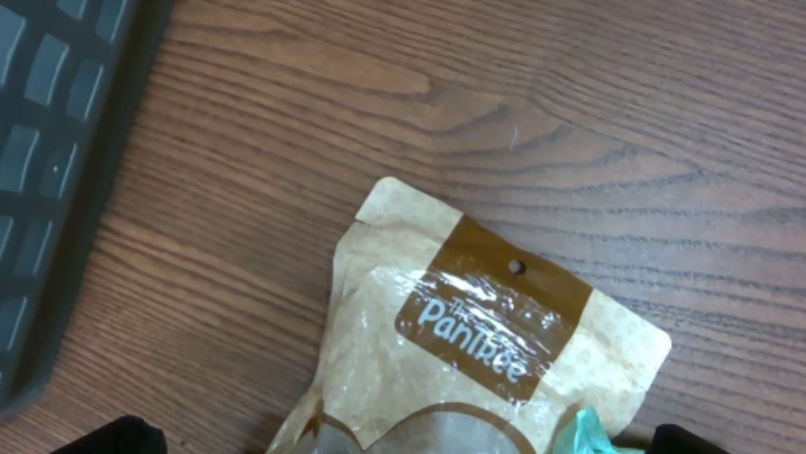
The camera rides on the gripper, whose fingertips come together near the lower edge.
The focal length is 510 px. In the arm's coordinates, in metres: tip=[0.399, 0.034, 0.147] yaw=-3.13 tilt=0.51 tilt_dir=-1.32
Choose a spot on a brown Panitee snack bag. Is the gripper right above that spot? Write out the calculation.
Brown Panitee snack bag: at (479, 345)
Where the gripper would land: (434, 356)
Error right in the picture: about 0.020 m
Error up in the picture: about 0.005 m
Picture right, in the arm's axes = (cos(yaw), sin(yaw)) = (cos(-3.13), sin(-3.13)) = (-1.000, -0.012)
Picture up, in the arm's axes = (-sin(yaw), cos(yaw)) = (0.012, -1.000)
Move = error right * picture right + error up * picture up = 0.020 * (-1.000, -0.012) + 0.005 * (0.012, -1.000) = (-0.020, -0.005) m
Target = tip + move = (0.399, 0.034) + (-0.020, -0.005) = (0.379, 0.029) m
Distance to move = sqrt((-0.020)^2 + (-0.005)^2) = 0.021 m
Lined up (within 0.02 m)? 0.021 >= 0.02, so no
